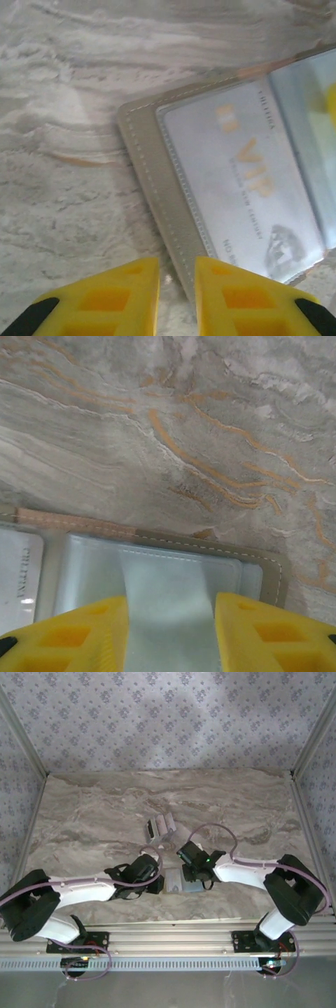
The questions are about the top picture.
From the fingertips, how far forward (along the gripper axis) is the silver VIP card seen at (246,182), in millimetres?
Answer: 41
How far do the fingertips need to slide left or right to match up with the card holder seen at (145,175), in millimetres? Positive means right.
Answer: -13
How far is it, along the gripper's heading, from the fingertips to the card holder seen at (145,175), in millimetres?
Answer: 33
